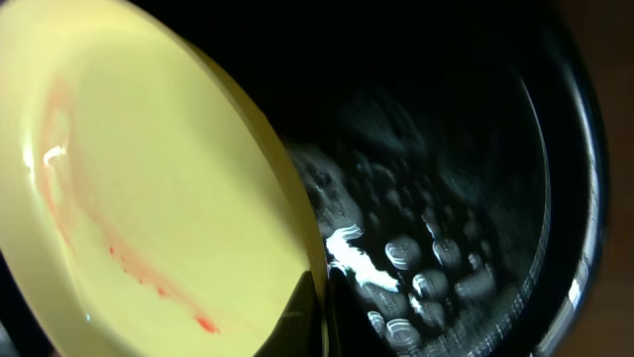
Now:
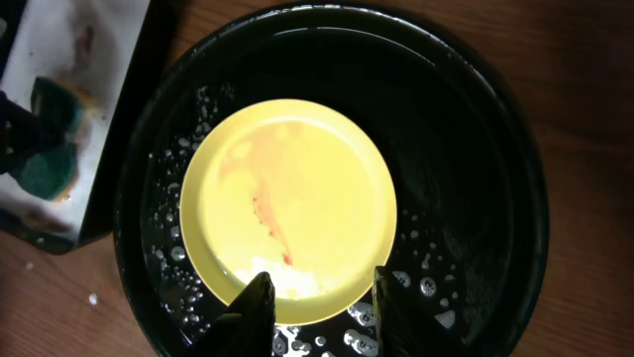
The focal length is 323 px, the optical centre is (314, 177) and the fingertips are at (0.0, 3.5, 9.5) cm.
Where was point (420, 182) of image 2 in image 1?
[380, 120]
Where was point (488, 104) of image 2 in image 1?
out of view
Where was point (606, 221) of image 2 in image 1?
out of view
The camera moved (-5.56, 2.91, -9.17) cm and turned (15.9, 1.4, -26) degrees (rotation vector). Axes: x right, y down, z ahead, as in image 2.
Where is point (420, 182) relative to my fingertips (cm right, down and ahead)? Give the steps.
Same point in image 1: (380, 120)
Lens distortion: small
Corrected for the turn = (380, 120) rotated by (-15.9, -1.4, 26) degrees = (370, 240)
Disparity in y = 240 - 182 = 58 px
Pixels from centre = 240 - 177 = 63 px
Depth = (focal length · move down - pixels from centre · move ahead) / disparity = (323 · 2.91 - 63 · (-9.17)) / 58 = (939.93 - (-577.71)) / 58 = 1517.64 / 58 = 26.2 cm
Right of the camera = (x - centre x) · depth / focal length = (420 - 314) · 26.2 / 323 = 8.6 cm
Down from the camera = (y - centre y) · depth / focal length = (182 - 177) · 26.2 / 323 = 0.4 cm
From the fingertips = (right, down, depth) - fingertips = (8.6, 0.4, 26.2) - (0.0, 3.5, 9.5) = (8.6, -3.1, 16.7) cm
Between the fingers? no
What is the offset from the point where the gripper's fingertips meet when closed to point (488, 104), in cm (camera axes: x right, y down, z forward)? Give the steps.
Same point in image 1: out of view, so can't triangulate
Estimated depth ≈ 24.3 cm
Right of the camera ≈ 13.3 cm
Down from the camera ≈ -5.5 cm
From the fingertips = (right, down, depth) - fingertips = (13.3, -5.5, 24.3) - (0.0, 3.5, 9.5) = (13.3, -9.0, 14.8) cm
Between the fingers? no
